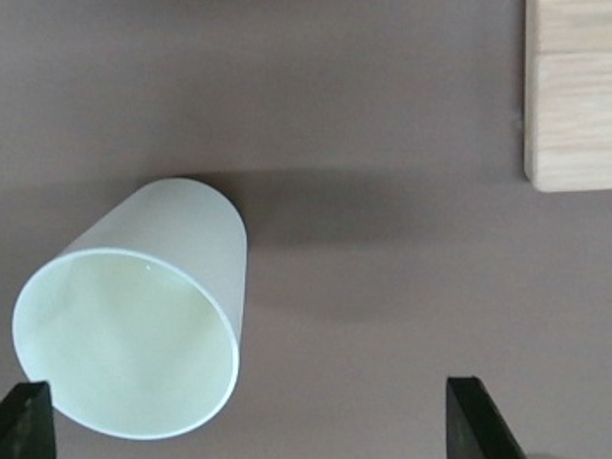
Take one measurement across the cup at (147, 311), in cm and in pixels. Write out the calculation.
Physical span ≈ 7.5 cm
Edge pixels: (84, 233), (223, 404)
Span in pixels = sqrt((223 - 84)^2 + (404 - 233)^2) = 220 px
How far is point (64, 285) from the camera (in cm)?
24.2
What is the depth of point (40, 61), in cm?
27.0
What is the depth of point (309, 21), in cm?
25.5
